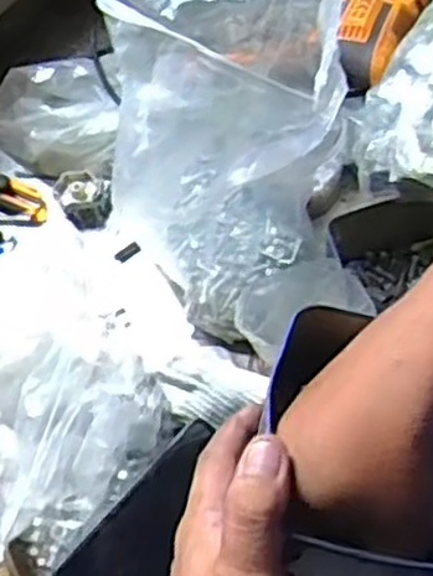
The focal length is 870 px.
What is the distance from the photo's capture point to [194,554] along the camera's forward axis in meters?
0.368

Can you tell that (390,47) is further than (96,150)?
No

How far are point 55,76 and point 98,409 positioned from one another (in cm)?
41.1

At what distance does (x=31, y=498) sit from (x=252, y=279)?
0.878ft

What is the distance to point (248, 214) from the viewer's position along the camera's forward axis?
2.701 ft

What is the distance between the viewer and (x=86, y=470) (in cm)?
70.9

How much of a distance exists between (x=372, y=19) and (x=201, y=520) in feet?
1.999

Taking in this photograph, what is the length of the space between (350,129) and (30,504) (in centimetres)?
44.5

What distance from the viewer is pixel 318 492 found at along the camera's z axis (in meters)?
0.340

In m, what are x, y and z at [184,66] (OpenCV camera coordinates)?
(-0.022, -0.153, 0.592)

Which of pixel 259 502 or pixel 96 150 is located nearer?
pixel 259 502

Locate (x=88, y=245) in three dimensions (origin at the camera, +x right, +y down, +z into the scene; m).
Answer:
(-0.129, -0.043, 0.880)

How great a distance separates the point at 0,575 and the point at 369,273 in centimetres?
40.5

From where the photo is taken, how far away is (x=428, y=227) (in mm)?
788

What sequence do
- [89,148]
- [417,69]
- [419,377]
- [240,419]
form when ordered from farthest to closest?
[89,148] → [417,69] → [240,419] → [419,377]

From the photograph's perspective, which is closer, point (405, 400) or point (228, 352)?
point (405, 400)

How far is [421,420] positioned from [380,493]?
0.108 feet

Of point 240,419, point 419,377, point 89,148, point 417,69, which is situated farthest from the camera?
point 89,148

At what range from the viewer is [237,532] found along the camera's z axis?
329 millimetres

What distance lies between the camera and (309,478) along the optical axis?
0.342m

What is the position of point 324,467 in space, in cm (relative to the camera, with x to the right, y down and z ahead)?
(4.2, 6.9, 33.9)

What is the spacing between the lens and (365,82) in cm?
82.4

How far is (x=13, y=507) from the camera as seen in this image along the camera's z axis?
666mm
